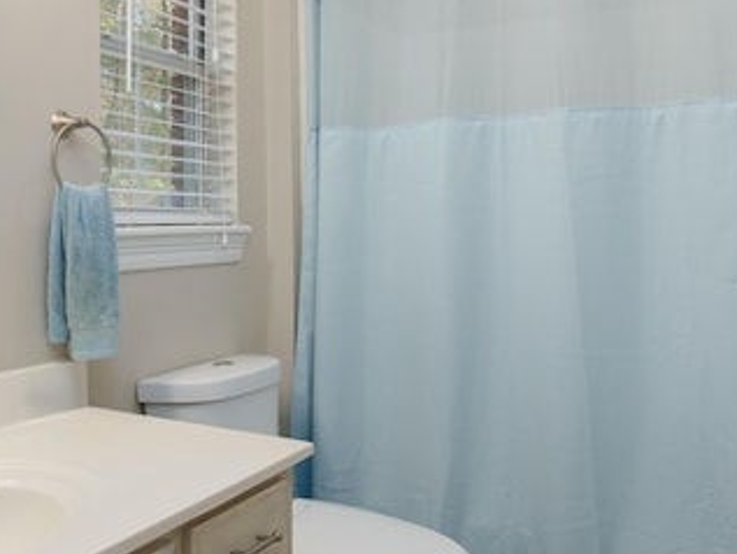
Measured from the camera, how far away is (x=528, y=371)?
2.09 metres

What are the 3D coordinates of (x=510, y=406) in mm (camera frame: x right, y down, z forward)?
(346, 325, 2108)

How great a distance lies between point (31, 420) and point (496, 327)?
1.21 metres

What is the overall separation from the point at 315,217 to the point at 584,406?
84 cm

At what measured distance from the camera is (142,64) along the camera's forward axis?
179cm

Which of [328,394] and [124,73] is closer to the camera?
[124,73]

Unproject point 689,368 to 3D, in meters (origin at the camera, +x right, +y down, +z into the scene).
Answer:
(0.72, 0.21, 1.97)

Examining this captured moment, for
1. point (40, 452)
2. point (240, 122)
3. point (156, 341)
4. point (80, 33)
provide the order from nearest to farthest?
point (40, 452), point (80, 33), point (156, 341), point (240, 122)

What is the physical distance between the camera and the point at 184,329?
1872mm

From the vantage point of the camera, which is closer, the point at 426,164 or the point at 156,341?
the point at 156,341

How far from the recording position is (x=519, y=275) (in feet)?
6.82

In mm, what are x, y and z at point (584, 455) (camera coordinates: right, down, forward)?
(510, 430, 2059)

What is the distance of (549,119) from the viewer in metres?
2.04

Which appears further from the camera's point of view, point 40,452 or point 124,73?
point 124,73

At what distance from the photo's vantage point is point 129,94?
5.70 feet

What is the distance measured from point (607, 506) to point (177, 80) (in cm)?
150

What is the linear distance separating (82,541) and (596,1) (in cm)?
173

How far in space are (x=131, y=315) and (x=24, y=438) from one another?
474 millimetres

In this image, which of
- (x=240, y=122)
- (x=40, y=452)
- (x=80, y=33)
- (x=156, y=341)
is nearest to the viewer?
(x=40, y=452)

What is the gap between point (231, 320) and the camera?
2073 mm

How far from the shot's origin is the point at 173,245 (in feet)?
5.93

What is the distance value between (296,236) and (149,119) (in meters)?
0.60

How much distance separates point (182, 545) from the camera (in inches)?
40.3
